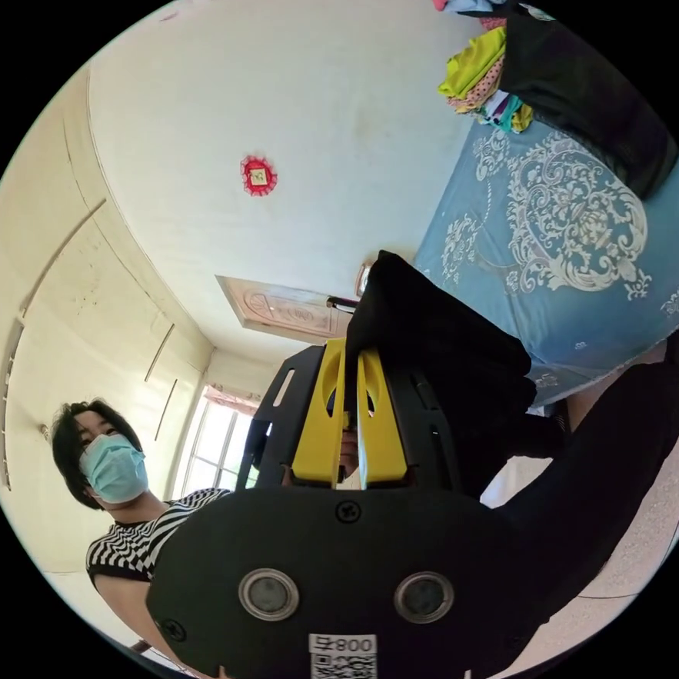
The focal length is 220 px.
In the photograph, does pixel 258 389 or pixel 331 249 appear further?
pixel 258 389

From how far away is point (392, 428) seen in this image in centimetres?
7.1

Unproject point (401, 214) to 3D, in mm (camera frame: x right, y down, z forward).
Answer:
(408, -828, 1261)

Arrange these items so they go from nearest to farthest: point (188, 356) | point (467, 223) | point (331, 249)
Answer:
point (467, 223), point (331, 249), point (188, 356)

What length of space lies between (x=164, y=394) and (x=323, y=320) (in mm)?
2936

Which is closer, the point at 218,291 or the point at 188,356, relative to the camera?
the point at 218,291

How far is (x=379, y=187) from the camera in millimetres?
1131

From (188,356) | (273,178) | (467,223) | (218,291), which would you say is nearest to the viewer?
(467,223)

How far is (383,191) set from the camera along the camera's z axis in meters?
1.152

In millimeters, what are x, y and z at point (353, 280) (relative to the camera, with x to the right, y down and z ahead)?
(124, -539, 1917)

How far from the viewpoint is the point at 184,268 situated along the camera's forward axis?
7.137ft

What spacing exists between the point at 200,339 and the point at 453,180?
436.0 cm

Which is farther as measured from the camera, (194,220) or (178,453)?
(178,453)

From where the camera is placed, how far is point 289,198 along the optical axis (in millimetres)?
1323

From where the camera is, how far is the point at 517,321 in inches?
15.98

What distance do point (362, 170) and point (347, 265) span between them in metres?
0.817

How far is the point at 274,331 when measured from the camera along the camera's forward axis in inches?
124.72

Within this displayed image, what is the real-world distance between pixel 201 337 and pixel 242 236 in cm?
278.3

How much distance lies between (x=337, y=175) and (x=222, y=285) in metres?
1.948

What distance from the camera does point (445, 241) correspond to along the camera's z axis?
962mm

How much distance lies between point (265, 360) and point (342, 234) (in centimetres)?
321.4

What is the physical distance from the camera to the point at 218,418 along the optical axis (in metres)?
3.717

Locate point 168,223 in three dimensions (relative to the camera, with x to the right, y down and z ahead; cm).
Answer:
(-170.9, -116.4, 157.0)
